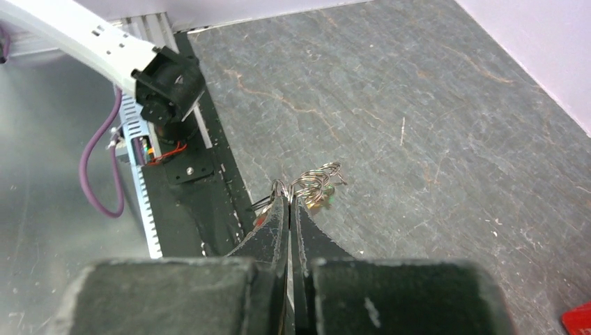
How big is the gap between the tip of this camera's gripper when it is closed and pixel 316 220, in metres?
0.324

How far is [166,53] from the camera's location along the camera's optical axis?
1.287 feet

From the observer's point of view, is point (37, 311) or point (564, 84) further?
point (564, 84)

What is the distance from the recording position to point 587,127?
62.9 cm

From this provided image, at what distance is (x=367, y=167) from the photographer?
522 mm

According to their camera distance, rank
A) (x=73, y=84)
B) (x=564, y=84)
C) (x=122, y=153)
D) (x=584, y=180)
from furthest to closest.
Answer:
(x=564, y=84)
(x=584, y=180)
(x=73, y=84)
(x=122, y=153)

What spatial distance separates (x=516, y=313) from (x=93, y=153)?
68.5 cm

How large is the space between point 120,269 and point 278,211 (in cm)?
8.9

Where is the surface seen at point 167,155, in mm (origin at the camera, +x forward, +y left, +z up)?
(470, 199, 20)

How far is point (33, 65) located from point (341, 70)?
22.82 inches

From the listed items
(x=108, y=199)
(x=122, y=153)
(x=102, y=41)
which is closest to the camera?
(x=102, y=41)

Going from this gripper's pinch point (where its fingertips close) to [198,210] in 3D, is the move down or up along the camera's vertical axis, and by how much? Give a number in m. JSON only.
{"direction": "down", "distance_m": 0.045}

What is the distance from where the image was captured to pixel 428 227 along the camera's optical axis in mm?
481

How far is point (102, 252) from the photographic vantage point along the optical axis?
1.326 feet

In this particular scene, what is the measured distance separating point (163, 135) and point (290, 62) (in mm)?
301

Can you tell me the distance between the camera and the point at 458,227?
1.600ft

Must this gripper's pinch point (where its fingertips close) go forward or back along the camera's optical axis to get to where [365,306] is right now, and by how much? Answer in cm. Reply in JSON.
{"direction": "back", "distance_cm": 11.8}

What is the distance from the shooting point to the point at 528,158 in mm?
575

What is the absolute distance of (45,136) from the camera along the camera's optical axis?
0.474 metres

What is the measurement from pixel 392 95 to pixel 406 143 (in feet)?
0.380

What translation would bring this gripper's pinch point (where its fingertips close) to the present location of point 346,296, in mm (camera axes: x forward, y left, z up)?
(-118, -8, 4)

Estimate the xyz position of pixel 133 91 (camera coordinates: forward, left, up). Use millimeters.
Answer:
(381, 205, 98)

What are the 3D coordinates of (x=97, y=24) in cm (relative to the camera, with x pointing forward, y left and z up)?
(36.4, 24.1, 17.6)

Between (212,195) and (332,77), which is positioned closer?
(212,195)

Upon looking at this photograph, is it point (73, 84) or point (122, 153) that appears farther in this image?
point (73, 84)

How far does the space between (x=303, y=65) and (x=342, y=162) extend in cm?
23.5

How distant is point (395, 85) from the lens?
0.625 metres
